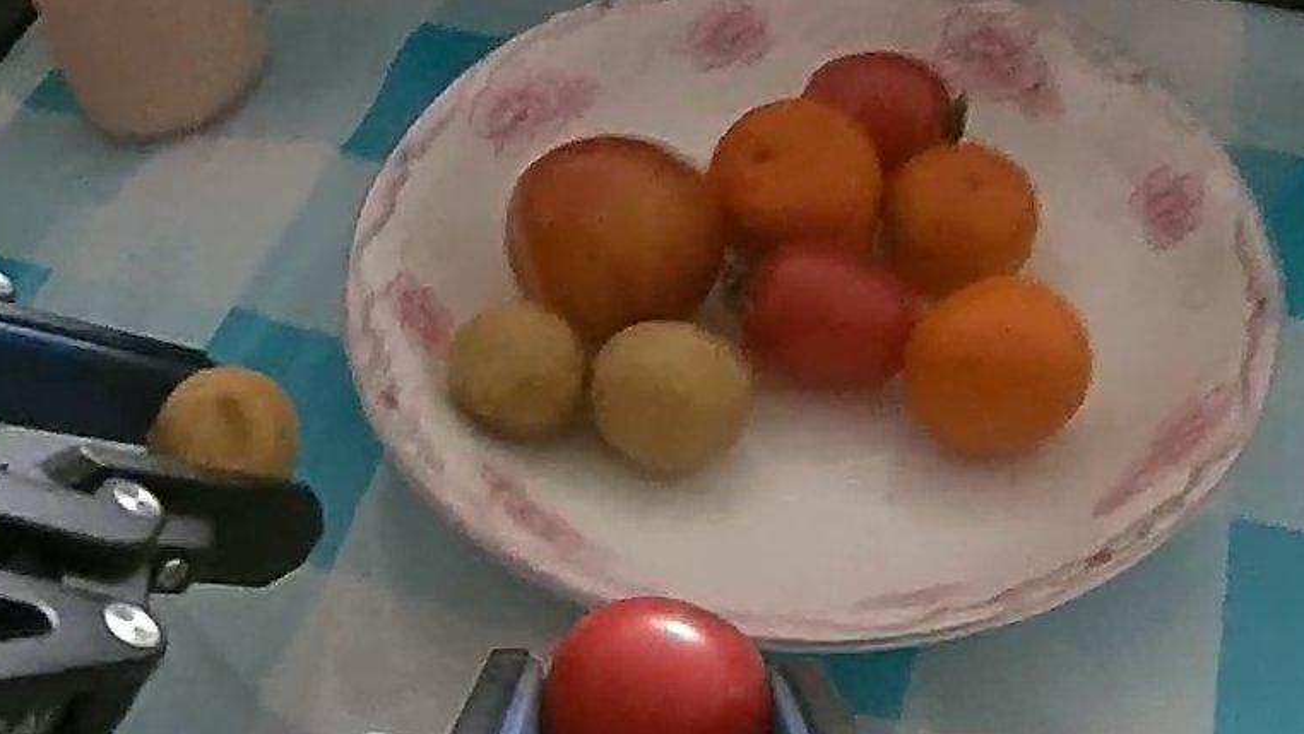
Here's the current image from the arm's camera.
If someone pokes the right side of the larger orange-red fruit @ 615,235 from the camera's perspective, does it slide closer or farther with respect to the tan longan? closer
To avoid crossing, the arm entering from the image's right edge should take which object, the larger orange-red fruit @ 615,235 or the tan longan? the larger orange-red fruit
